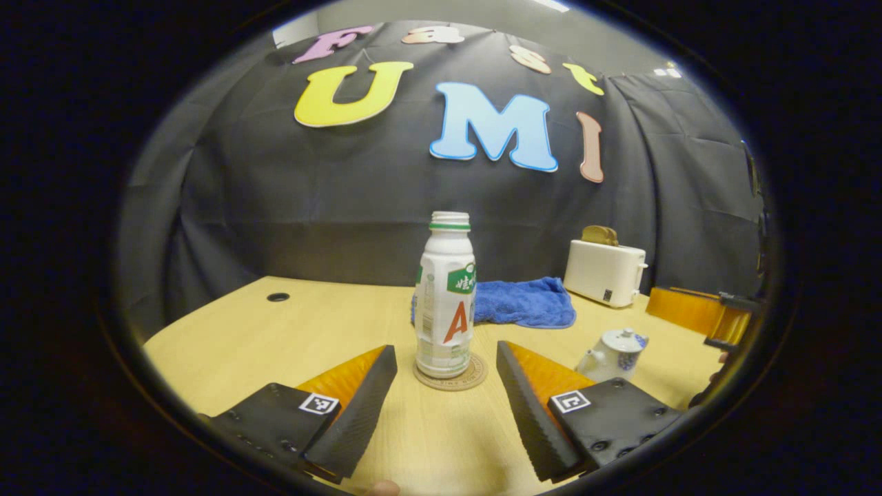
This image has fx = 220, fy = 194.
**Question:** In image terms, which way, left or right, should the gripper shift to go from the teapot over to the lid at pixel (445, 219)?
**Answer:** left

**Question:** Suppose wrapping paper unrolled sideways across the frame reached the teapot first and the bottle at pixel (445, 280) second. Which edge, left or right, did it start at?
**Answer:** right

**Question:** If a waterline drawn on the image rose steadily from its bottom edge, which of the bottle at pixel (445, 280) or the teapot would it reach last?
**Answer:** the bottle

